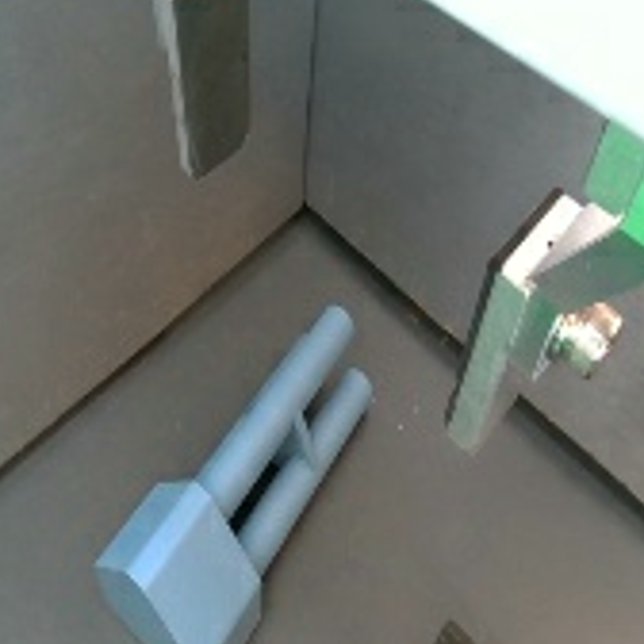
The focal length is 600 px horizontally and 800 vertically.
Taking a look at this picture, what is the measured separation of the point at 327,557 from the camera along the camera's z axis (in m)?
0.296

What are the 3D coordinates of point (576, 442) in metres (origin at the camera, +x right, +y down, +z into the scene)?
(0.136, 0.049, 0.324)

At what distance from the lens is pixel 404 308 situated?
0.382 m

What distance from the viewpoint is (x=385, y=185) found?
387 millimetres

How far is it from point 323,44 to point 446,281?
0.492 ft

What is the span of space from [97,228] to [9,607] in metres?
0.157

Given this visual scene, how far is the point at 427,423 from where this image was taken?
34.0cm

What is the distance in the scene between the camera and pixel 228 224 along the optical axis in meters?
0.381

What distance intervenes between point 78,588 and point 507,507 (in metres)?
0.221

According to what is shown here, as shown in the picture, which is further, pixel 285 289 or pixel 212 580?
pixel 285 289

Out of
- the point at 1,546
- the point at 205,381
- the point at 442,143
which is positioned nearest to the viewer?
the point at 1,546

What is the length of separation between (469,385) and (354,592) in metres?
0.180

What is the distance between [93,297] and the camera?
0.333m

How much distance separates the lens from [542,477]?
326mm

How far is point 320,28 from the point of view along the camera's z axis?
1.366 ft

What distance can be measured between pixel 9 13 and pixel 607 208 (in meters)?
0.313

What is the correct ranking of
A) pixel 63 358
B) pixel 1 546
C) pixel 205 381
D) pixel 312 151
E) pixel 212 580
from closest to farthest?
pixel 212 580
pixel 1 546
pixel 63 358
pixel 205 381
pixel 312 151

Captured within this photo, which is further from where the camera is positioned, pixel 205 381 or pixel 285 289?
pixel 285 289

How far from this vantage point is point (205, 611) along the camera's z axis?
23.7cm

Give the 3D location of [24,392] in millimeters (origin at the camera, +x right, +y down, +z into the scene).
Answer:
(-159, 28, 311)

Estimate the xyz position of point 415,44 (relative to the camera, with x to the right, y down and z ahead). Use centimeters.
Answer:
(5.7, -12.8, 38.2)

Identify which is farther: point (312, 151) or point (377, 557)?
point (312, 151)
